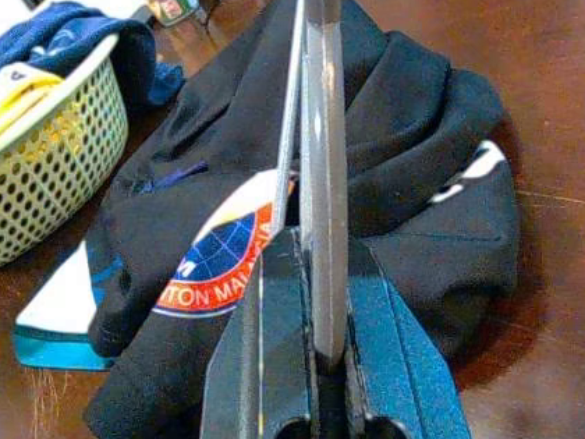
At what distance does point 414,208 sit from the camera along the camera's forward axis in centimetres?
21.9

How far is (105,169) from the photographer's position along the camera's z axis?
444 mm

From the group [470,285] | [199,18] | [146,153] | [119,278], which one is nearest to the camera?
[470,285]

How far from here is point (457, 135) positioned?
227 mm

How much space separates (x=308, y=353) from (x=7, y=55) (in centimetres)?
45.2

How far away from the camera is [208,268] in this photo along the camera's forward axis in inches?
7.55

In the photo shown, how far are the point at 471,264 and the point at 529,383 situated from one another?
3.9 cm

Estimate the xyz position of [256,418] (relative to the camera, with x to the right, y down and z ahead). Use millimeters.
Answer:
(-4, 23, 69)

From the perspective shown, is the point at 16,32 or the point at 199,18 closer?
the point at 16,32

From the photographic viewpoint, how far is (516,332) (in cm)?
19.5

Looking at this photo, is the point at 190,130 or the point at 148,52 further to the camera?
the point at 148,52

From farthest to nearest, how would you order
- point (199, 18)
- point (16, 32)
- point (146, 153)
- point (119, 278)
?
1. point (199, 18)
2. point (16, 32)
3. point (146, 153)
4. point (119, 278)

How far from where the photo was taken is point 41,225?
399mm

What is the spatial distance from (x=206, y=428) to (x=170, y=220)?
169 millimetres

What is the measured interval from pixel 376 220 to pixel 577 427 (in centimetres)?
9.1

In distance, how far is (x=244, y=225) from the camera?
196 millimetres

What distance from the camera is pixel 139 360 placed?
0.625 ft

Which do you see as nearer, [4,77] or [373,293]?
[373,293]

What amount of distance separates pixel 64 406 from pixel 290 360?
0.763ft

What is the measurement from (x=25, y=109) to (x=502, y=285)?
31.5 centimetres

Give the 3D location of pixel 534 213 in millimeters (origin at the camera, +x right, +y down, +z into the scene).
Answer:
(95, -3, 227)

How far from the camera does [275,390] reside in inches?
2.80

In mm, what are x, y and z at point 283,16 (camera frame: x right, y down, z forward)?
(-4, -97, 260)
